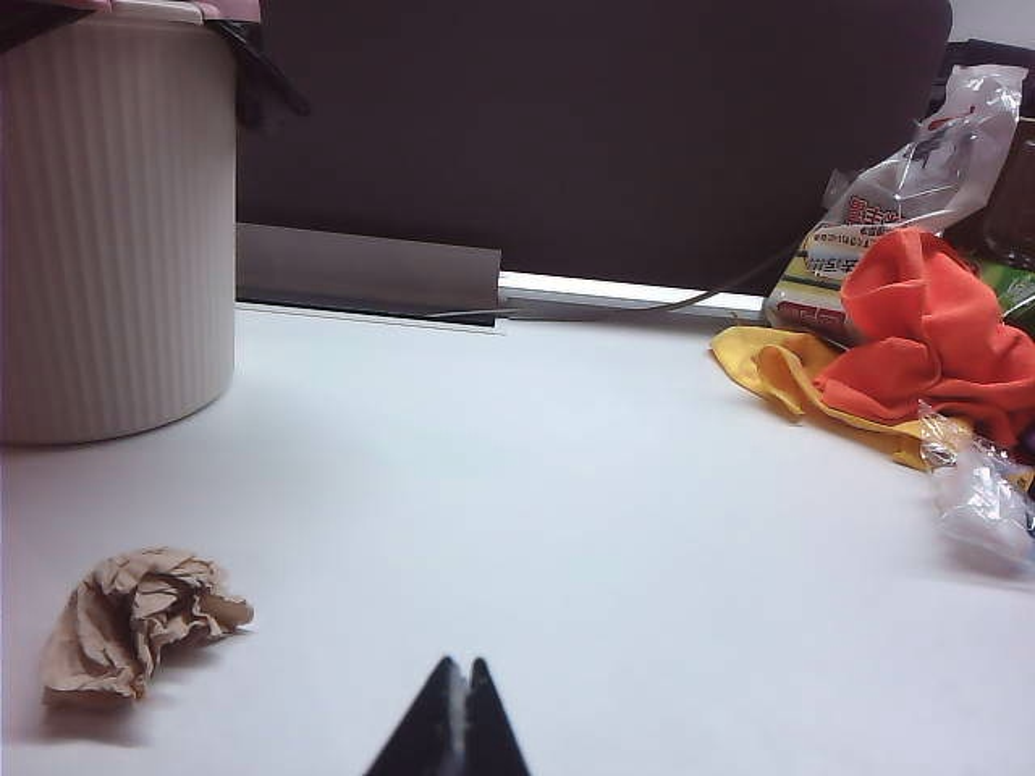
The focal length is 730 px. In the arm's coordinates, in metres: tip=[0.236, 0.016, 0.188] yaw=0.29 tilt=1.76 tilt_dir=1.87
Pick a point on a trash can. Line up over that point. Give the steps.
Trash can: pixel (117, 101)
Spot straight below the gripper: below the image
Gap right in the image ≈ -0.208 m
Gap up in the image ≈ 0.324 m
Image right, in the arm's axes = (cos(yaw), sin(yaw)) = (cos(0.29), sin(0.29)) = (0.958, 0.286)
Image up, in the arm's axes = (-sin(yaw), cos(yaw)) = (-0.286, 0.958)
Move = gap right × image right + gap up × image up = -0.208 × (0.958, 0.286) + 0.324 × (-0.286, 0.958) = (-0.292, 0.251) m
Target = tip + move = (0.236, 0.016) + (-0.292, 0.251) = (-0.056, 0.267) m
Length of the move = √((-0.292)² + 0.251²) = 0.385 m
Lined up already (within 0.02 m)? 0.385 ≥ 0.02, so no
